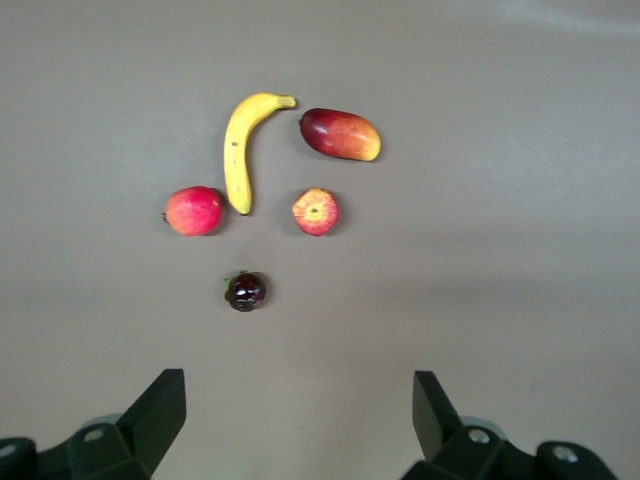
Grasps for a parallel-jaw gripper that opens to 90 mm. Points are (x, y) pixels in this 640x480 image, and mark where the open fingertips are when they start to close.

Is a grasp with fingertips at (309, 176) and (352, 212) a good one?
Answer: No

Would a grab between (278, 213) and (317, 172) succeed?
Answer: No

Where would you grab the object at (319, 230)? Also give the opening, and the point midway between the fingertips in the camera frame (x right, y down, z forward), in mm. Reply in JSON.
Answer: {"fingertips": [[294, 192], [336, 229]], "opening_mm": 85, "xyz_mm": [-11, -50, 583]}

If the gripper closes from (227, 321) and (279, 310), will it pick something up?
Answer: No

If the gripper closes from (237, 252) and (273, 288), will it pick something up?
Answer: No

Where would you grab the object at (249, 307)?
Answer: [[228, 273], [267, 306]]

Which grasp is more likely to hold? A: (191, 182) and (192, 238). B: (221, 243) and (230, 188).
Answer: A

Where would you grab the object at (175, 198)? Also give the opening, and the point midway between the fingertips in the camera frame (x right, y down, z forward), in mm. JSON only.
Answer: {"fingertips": [[190, 181], [201, 240]], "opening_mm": 90, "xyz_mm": [-193, -50, 585]}

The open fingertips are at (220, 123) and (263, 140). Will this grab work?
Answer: Yes

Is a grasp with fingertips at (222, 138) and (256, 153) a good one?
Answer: Yes

